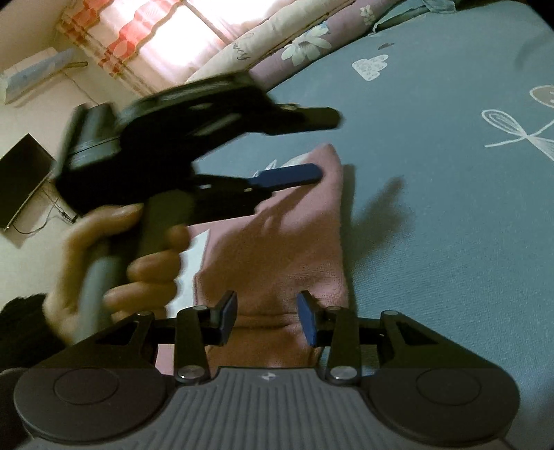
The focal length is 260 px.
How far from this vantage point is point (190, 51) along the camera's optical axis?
1.758 metres

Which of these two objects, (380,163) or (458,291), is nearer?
(458,291)

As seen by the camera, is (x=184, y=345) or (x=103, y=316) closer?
(x=184, y=345)

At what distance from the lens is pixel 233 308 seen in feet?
0.419

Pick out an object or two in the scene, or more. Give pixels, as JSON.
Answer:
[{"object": "curtained window", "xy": [138, 35]}, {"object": "dark screen", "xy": [24, 180]}]

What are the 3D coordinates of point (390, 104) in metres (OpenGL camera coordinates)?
(0.143, 0.158, -0.249)

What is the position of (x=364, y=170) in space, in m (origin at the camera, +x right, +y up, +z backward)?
(0.087, 0.061, -0.217)

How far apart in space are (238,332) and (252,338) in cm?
1.8

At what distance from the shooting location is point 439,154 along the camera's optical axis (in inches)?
6.62

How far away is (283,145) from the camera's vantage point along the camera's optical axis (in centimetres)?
36.1

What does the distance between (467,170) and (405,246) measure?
0.262 feet

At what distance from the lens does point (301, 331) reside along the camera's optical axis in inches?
6.06

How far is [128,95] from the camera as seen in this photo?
6.828 ft

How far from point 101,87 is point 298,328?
9.983ft

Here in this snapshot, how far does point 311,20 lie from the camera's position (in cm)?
53.7

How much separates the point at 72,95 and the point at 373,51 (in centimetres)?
271.9

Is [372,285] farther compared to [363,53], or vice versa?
[363,53]

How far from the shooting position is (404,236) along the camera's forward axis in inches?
6.11
